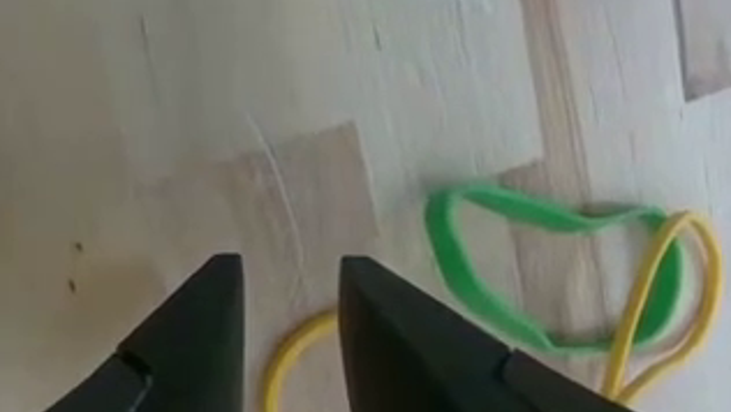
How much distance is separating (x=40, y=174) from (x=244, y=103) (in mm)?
37

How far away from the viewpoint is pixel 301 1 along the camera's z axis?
134mm

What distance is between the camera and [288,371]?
143 millimetres

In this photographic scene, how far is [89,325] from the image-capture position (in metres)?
0.122

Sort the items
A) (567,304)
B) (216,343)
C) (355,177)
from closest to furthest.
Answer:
(216,343), (355,177), (567,304)

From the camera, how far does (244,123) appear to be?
0.132m

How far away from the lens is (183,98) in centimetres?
12.5

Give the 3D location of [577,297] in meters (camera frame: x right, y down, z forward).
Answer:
(0.046, 0.020, 0.178)

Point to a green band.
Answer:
[556, 253]

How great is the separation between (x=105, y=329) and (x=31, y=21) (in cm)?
5.2

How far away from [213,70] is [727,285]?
0.477ft

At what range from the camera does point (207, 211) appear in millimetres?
130

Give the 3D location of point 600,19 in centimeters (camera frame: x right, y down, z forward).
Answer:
(5.0, -4.1, 17.2)

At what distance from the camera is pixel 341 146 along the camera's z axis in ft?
0.468

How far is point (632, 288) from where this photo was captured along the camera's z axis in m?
0.187

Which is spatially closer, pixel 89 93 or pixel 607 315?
pixel 89 93

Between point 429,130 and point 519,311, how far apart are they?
0.046 m

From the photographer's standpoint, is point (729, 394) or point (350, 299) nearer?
point (350, 299)
